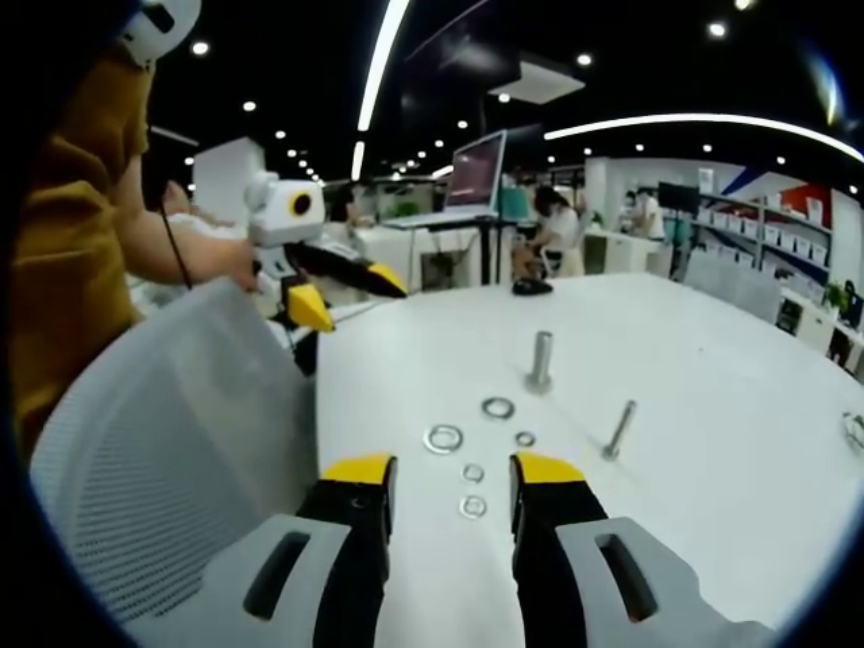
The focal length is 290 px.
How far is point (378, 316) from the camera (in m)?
0.527
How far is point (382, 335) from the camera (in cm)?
44.9
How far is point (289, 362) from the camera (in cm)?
33.4
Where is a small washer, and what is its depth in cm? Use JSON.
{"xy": [442, 439], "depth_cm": 24.4}
